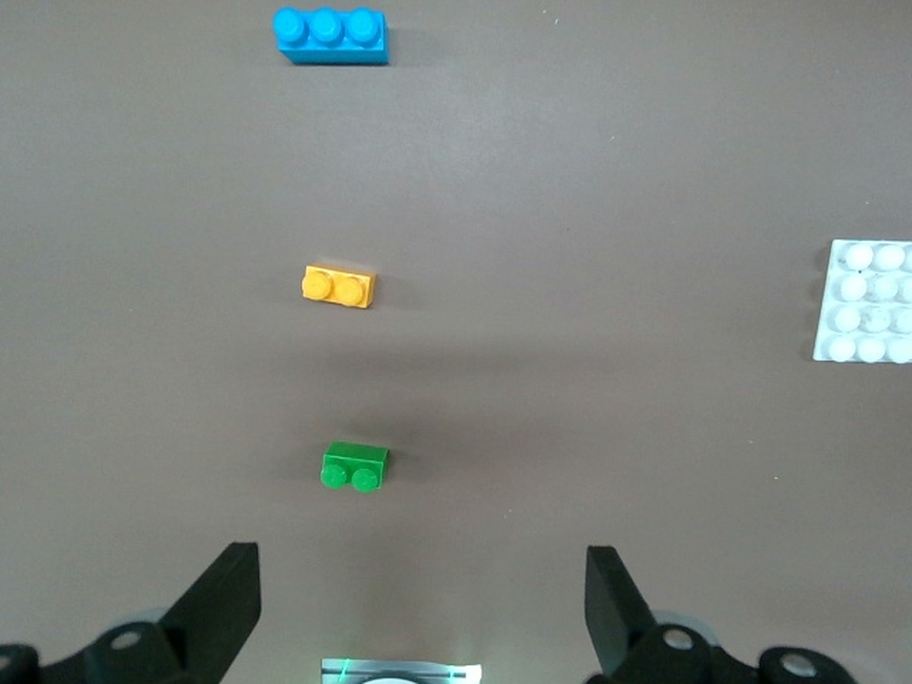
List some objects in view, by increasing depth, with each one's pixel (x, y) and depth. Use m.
1. blue toy brick: [321, 36]; 0.474 m
2. yellow toy brick: [322, 282]; 0.530 m
3. green toy brick: [364, 466]; 0.576 m

